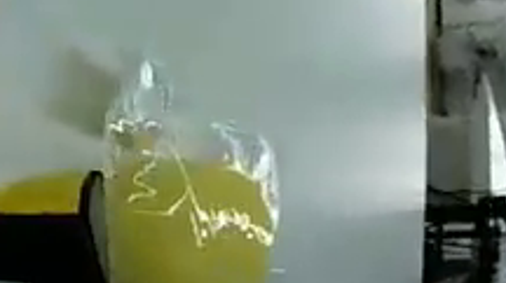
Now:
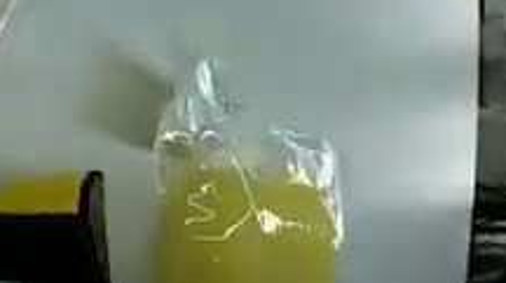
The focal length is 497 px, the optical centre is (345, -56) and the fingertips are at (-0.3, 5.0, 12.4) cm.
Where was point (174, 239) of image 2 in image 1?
[119, 214]
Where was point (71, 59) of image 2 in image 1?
[33, 57]
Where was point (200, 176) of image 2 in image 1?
[143, 160]
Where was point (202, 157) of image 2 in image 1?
[145, 144]
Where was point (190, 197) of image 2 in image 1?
[135, 176]
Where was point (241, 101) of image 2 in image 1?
[182, 96]
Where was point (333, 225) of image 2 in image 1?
[269, 212]
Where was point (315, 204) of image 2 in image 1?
[250, 192]
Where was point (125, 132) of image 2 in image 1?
[80, 122]
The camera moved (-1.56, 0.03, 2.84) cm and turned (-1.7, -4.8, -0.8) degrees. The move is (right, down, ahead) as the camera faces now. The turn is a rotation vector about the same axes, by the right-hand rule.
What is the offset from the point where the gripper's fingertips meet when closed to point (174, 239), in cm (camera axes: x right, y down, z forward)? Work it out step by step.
In image 1: (119, 214)
Lens distortion: too large to triangulate
Depth by eye ≈ 14.3 cm
Right of the camera ≈ -5.9 cm
Down from the camera ≈ 10.3 cm
From the fingertips = (right, down, depth) - fingertips = (-5.9, 10.3, 14.3) - (-0.3, 5.0, 12.4) = (-5.6, 5.3, 1.9) cm
Between the fingers? no
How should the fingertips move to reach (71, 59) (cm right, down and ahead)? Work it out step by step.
In image 1: (33, 57)
Lens distortion: too large to triangulate
Depth by eye ≈ 13.6 cm
Right of the camera ≈ -8.6 cm
Down from the camera ≈ 3.6 cm
From the fingertips = (right, down, depth) - fingertips = (-8.6, 3.6, 13.6) - (-0.3, 5.0, 12.4) = (-8.3, -1.4, 1.2) cm
Between the fingers? no
